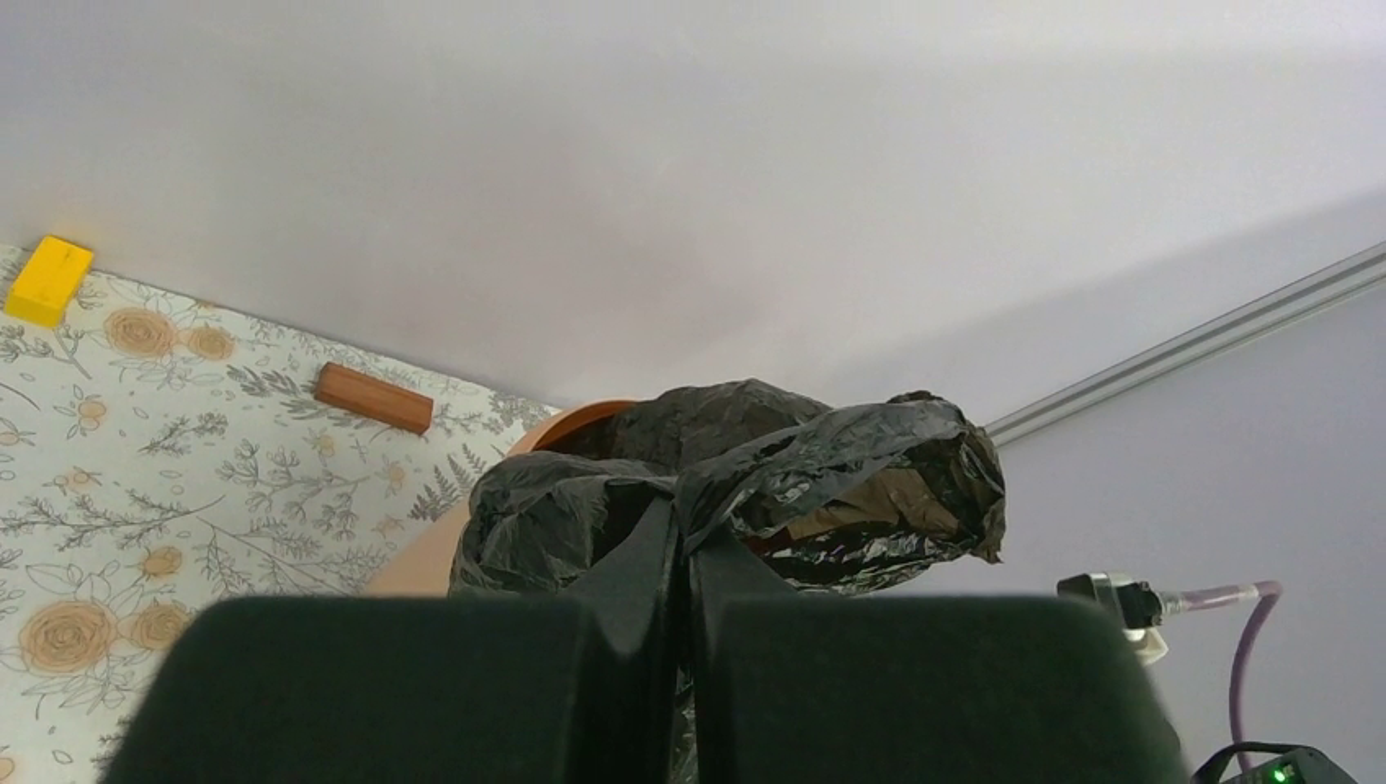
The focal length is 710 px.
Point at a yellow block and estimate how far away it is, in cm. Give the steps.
Location: (49, 280)
Endpoints: (26, 321), (69, 241)
Span in the image = sqrt((69 - 26)^2 + (321 - 241)^2) = 91 px
True span: about 5.6 cm
Distance = focal length * true span / span in the image = 710 * 5.6 / 91 = 43.7 cm
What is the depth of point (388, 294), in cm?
54.4
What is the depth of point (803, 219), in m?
0.544
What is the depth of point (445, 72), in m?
0.388
